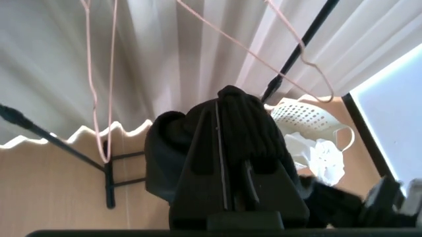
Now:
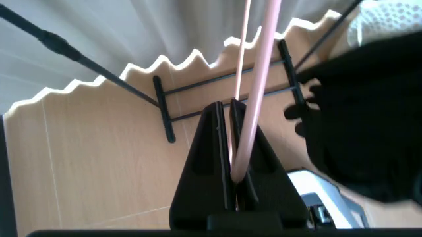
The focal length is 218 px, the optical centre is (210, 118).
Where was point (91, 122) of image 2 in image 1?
[26, 181]
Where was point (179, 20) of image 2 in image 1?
[133, 98]
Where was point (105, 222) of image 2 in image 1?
out of view
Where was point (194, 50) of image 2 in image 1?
[147, 120]
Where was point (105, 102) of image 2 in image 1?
[47, 161]
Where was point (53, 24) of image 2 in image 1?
[14, 89]
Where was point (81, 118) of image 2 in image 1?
[14, 177]
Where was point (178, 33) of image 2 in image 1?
[132, 108]
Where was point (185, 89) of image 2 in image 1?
[133, 156]
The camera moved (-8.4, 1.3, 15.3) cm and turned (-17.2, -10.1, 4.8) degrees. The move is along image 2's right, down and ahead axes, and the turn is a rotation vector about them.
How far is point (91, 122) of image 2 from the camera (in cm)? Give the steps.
In image 1: (26, 181)
Lens distortion: small
With the camera's turn undone = (26, 181) rotated by (17.2, 10.1, -4.8) degrees = (92, 122)
Parallax in x = 92 - 91 = 1 px, too small to triangulate
Depth ≈ 131.0 cm
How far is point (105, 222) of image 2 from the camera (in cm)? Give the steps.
In image 1: out of view, so can't triangulate
Depth ≈ 120.0 cm
